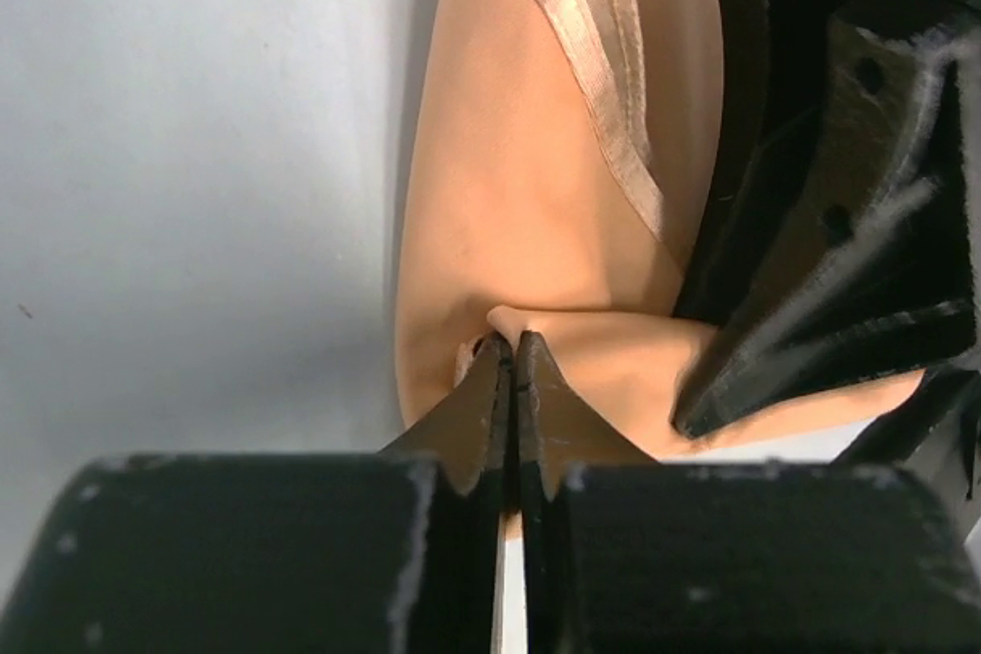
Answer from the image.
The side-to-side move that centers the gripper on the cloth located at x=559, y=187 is 0.011 metres right.
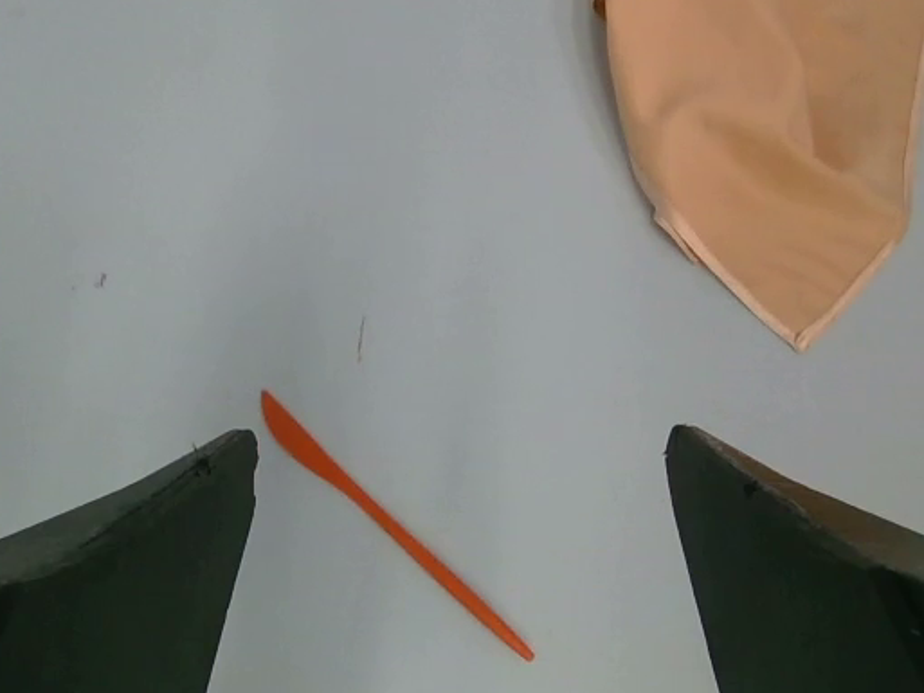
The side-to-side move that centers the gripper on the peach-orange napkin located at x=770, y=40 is 0.193 metres right.
